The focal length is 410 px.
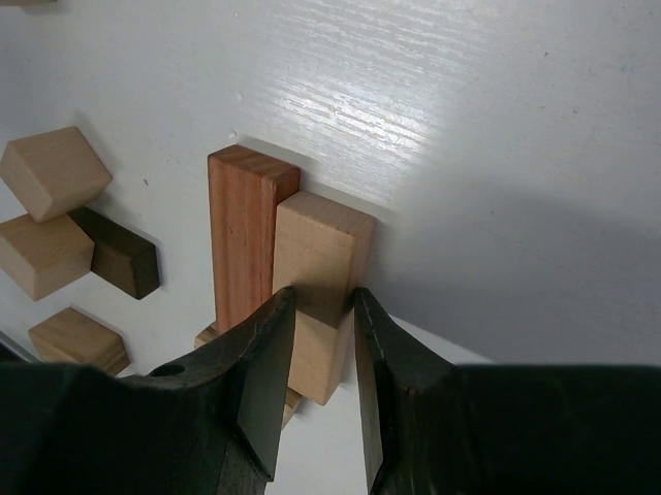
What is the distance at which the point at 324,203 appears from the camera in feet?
0.447

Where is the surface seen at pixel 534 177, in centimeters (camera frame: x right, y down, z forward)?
(5.1, -1.8, 10.5)

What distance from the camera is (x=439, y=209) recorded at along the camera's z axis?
12.2 cm

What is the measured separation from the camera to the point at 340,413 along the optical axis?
195 millimetres

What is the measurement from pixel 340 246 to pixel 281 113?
0.048m

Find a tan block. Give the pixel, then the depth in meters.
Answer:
(321, 253), 0.133 meters

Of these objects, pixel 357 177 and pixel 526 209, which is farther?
pixel 357 177

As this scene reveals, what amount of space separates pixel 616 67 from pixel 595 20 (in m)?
0.011

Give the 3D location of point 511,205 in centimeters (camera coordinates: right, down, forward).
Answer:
(4.7, -1.1, 11.1)

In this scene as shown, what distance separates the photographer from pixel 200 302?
0.209 metres

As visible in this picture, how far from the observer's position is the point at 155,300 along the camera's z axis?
232 mm

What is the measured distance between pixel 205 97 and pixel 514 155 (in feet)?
0.348

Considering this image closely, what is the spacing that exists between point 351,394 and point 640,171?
14.0cm

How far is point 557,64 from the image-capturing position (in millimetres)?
91

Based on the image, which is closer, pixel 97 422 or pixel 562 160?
pixel 97 422

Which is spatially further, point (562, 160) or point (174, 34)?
point (174, 34)

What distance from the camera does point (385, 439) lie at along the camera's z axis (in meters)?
0.055

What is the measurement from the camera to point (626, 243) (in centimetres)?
10.1
